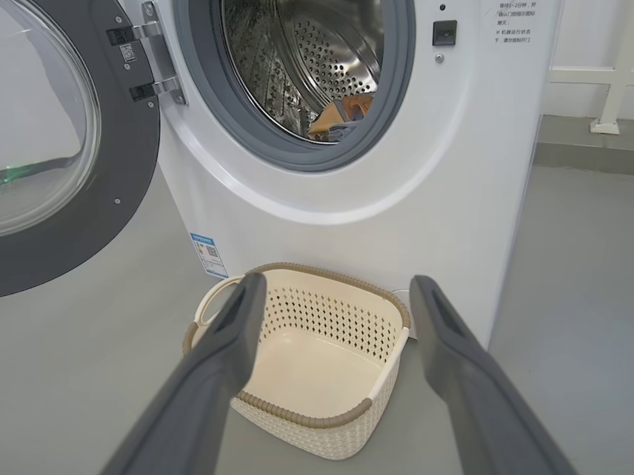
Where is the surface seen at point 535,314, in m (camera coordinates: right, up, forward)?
(0.359, -0.126, 0.589)

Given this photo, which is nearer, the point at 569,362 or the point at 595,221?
the point at 569,362

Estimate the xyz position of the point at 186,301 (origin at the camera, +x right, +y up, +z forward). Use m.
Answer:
(-0.266, -0.130, 0.749)

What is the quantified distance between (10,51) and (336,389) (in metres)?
0.575

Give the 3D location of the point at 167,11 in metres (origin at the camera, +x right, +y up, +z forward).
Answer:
(-0.195, 0.295, 0.460)

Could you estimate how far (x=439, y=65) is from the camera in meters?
0.344

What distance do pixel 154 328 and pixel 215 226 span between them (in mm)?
233

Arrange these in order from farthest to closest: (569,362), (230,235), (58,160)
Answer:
(230,235) → (569,362) → (58,160)

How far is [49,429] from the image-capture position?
0.551 m

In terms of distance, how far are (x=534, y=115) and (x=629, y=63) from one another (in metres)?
0.759

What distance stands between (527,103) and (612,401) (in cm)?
41.6

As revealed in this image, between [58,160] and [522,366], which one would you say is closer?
[58,160]

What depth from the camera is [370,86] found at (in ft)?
2.283

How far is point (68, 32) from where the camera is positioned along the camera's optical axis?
0.408m

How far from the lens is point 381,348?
21.51 inches

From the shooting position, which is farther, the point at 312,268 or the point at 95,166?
the point at 312,268

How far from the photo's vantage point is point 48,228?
0.463m

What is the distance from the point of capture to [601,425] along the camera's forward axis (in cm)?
43.6

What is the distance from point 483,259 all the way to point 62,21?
55.6 cm

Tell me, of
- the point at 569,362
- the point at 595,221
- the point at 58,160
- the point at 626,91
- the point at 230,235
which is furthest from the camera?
the point at 626,91

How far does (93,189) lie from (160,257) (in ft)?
1.409

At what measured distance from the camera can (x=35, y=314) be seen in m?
0.786

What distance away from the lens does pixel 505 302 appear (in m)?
0.614
